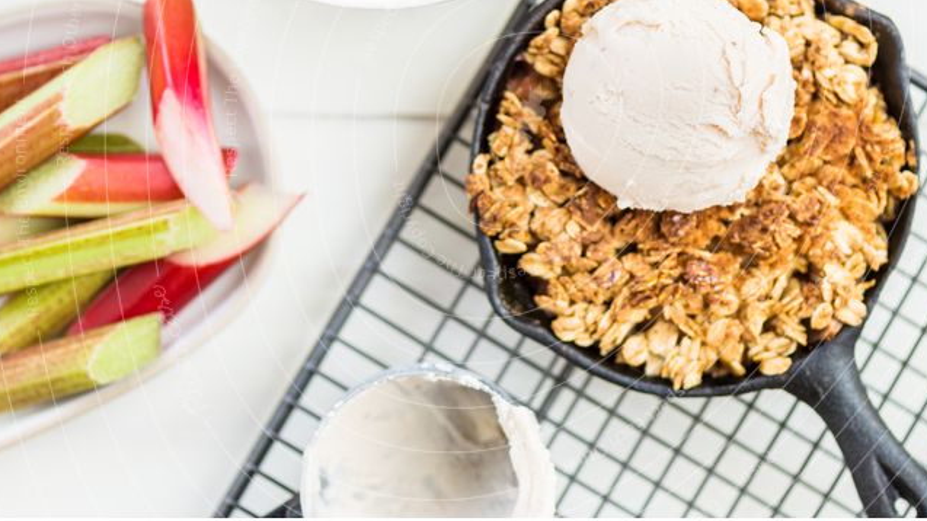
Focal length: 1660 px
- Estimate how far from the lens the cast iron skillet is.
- 0.48 m from the camera.
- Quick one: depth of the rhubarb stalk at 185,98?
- 0.51 m or so.
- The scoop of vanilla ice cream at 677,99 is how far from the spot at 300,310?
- The distance is about 0.14 m.
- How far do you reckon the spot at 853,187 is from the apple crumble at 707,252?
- Just about 0.05 m.
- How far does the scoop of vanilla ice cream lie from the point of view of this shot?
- Looks like 0.46 m.
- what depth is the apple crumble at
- I'd say 0.48 m.
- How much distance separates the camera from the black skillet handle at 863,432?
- 0.48 m, roughly.
